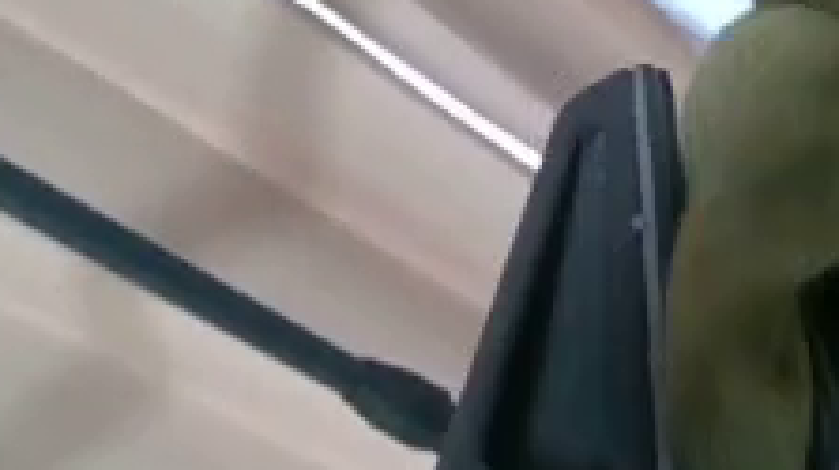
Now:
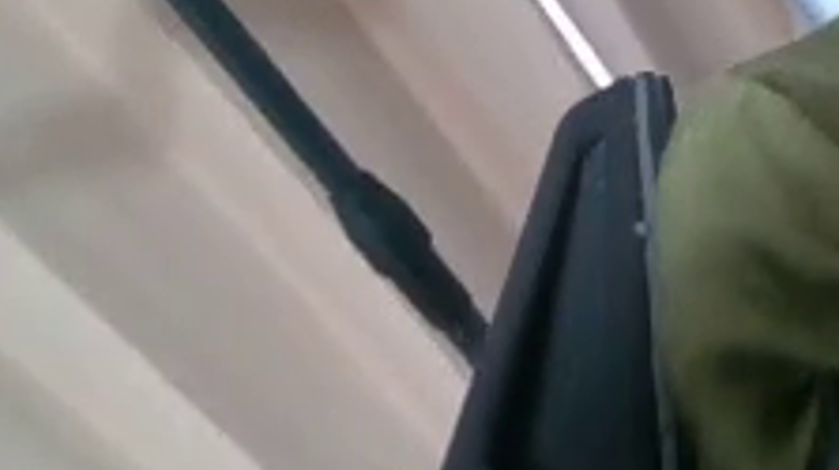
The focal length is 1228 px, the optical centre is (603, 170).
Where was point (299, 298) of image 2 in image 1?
out of view
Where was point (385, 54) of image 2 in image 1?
[338, 219]
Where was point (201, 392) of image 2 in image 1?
out of view
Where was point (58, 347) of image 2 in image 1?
out of view
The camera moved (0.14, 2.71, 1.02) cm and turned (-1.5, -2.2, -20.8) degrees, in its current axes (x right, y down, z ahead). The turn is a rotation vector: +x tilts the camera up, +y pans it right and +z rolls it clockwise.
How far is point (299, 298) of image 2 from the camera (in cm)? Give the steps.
Same point in image 1: out of view, so can't triangulate
Estimated depth ≈ 81.6 cm
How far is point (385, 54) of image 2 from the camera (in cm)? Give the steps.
Same point in image 1: (338, 219)
Lens distortion: small
Without the rotation = (338, 219) rotated by (1.5, 2.2, 20.8) degrees = (392, 99)
Parallax in y = 99 − 54 = 45 px
Pixels from centre = 99 − 170 = -71 px
Depth = (focal length × move down − pixels from centre × move ahead) / parallax = (1228 × 2.71 − (-71) × 1.02) / 45 = (3327.88 − (-72.42)) / 45 = 3400.3 / 45 = 75.6 cm
